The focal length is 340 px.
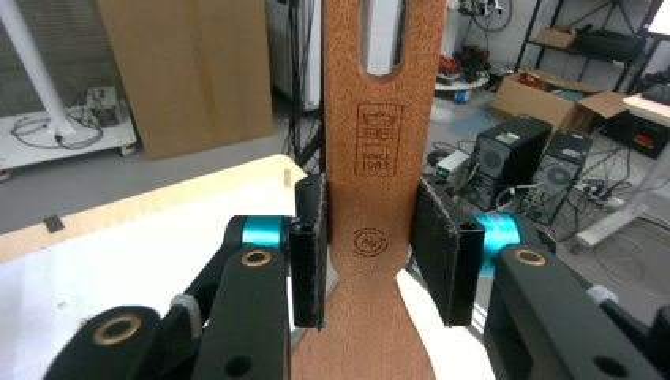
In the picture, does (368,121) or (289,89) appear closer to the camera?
(368,121)

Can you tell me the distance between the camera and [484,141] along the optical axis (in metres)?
1.511

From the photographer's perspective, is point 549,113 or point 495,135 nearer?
point 495,135

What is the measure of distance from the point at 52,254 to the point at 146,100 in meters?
1.420

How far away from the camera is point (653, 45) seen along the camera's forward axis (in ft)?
7.061

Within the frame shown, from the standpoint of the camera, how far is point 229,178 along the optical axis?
700 mm

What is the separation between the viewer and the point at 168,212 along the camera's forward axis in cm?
59.3

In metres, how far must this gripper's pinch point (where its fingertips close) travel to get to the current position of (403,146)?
0.033

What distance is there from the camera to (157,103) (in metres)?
1.743

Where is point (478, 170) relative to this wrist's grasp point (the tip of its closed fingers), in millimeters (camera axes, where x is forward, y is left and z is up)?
(1476, -654, 95)

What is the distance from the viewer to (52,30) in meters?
1.966

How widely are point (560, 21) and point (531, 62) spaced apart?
1.087 feet

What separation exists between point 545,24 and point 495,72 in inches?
18.68

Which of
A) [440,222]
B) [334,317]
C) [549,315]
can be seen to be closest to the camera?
[549,315]

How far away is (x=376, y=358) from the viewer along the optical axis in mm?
114

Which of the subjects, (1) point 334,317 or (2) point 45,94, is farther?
(2) point 45,94

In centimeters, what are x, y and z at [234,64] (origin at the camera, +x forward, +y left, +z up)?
(180.5, 52.7, 65.9)

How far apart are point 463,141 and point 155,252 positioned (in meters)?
2.032

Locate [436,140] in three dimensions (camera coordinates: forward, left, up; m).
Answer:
(2.196, -0.652, 0.315)

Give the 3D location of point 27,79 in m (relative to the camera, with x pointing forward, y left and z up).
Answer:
(2.042, 1.837, 0.654)

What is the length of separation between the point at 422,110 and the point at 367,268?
0.047 meters

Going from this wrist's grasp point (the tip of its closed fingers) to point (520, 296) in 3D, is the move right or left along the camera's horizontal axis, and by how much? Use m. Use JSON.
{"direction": "right", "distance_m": 0.023}

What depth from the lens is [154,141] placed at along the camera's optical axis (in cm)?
184.0

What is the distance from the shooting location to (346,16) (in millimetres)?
75

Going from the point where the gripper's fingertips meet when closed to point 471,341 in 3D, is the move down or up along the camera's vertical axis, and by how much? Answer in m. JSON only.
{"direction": "down", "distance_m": 0.184}

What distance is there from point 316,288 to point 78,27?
2.646 m

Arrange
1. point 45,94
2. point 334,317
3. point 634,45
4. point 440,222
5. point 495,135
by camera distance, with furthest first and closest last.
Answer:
point 634,45, point 45,94, point 495,135, point 334,317, point 440,222
